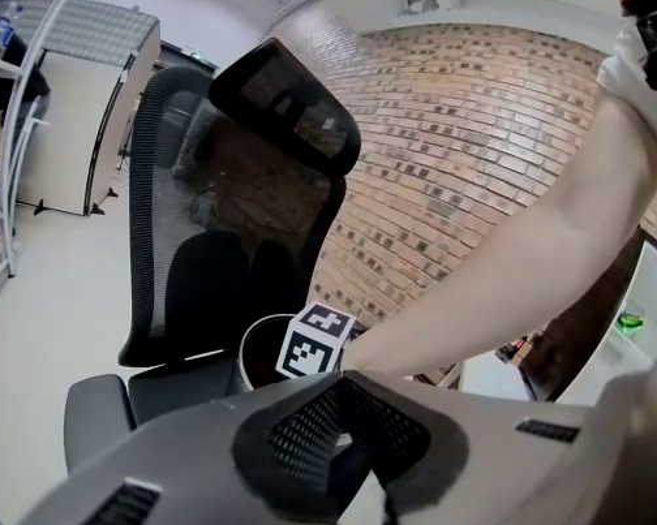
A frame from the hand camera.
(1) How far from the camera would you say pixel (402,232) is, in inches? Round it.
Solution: 33 inches
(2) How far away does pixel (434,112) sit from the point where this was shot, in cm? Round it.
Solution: 77 centimetres
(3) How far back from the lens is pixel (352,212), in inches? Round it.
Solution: 40 inches
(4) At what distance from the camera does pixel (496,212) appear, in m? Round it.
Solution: 0.60 metres
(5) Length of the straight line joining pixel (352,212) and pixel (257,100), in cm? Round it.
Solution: 79 centimetres
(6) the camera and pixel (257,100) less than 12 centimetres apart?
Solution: No
